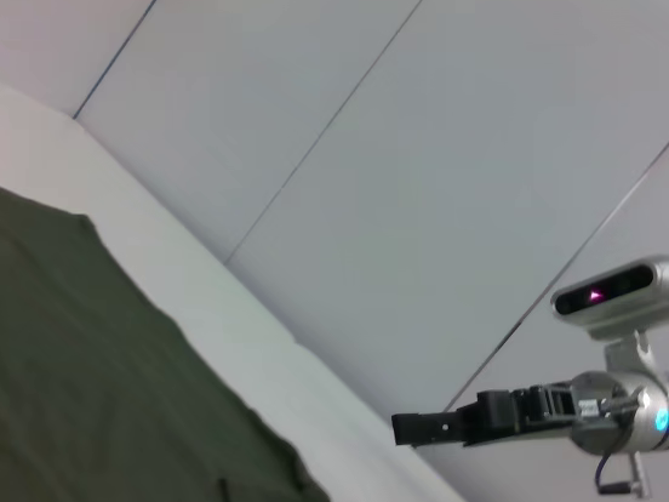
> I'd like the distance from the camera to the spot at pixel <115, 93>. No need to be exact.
Approximately 1.17 m.
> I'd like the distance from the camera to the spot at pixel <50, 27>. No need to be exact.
Approximately 1.07 m.
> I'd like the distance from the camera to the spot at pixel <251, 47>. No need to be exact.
Approximately 1.09 m.
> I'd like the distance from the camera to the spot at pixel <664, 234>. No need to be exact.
Approximately 0.85 m.
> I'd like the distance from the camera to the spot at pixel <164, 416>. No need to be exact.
Approximately 0.52 m.
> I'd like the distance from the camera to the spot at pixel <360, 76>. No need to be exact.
Approximately 1.02 m.
